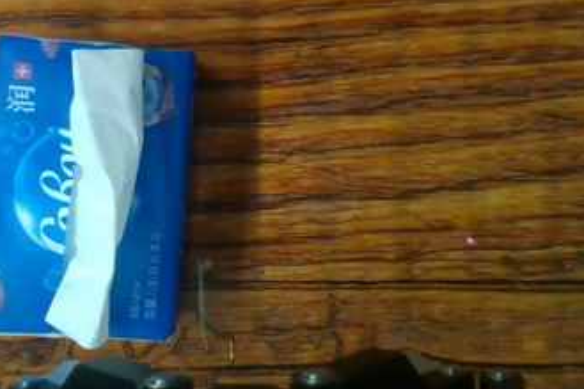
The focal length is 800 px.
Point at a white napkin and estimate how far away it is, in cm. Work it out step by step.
Pixel: (105, 114)
Edges: (82, 345), (113, 48)
Size in pixels = √((113 − 82)² + (345 − 48)²) = 299 px
Actual size ≈ 13.2 cm
Distance from the camera = focal length × actual size / size in pixels = 800 × 13.2 / 299 = 35.3 cm
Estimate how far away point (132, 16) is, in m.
0.420
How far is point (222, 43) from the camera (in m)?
0.421
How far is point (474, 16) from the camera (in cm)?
42.3
